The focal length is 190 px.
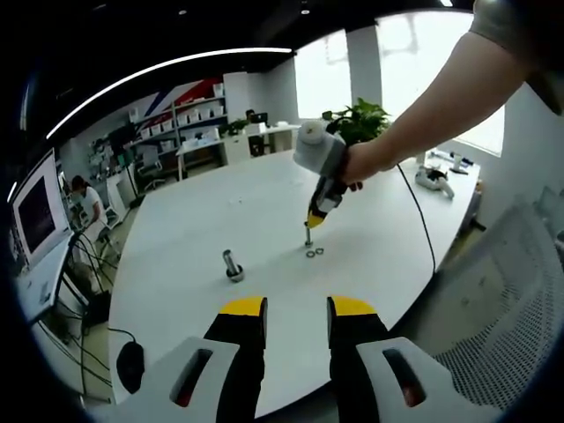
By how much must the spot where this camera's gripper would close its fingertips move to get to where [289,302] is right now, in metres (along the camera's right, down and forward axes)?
(-0.006, 0.099, 0.175)

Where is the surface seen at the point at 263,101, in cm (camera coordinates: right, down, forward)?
(-96.5, -349.6, 490.7)

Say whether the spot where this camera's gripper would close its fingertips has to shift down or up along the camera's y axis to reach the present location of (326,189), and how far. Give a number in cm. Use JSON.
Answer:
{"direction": "up", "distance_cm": 9.6}

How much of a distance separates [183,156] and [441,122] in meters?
5.12

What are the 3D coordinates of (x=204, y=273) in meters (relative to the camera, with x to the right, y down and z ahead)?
(-0.197, 0.126, 0.365)

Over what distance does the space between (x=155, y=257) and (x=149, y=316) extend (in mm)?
204

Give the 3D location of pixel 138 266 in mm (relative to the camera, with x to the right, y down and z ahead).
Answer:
(-438, 142, 376)

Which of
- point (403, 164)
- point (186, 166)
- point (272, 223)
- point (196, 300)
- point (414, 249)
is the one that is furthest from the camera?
point (186, 166)

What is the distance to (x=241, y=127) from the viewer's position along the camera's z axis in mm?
3011

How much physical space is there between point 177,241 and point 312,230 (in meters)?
0.39

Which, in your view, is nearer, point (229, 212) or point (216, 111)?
point (229, 212)

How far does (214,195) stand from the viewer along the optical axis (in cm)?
73.4

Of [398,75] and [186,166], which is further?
[186,166]

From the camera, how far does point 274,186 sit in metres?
0.75

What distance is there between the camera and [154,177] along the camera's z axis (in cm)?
363.3

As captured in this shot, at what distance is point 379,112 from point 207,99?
5128 millimetres

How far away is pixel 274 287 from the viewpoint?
1.083 ft

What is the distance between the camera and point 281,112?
181.66 inches

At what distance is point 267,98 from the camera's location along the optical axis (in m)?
4.96

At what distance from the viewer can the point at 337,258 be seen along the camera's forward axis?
38.1 cm

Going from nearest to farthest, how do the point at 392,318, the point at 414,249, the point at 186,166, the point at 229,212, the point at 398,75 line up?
the point at 392,318 < the point at 414,249 < the point at 229,212 < the point at 398,75 < the point at 186,166

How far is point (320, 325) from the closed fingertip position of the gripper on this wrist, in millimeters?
184

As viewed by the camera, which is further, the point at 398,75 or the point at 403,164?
the point at 398,75

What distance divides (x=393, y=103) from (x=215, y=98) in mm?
4555

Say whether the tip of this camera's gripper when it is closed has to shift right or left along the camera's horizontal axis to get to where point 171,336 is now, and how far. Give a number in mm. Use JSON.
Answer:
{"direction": "left", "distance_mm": 217}

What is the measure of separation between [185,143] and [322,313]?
3.40 m

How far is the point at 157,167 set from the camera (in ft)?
11.69
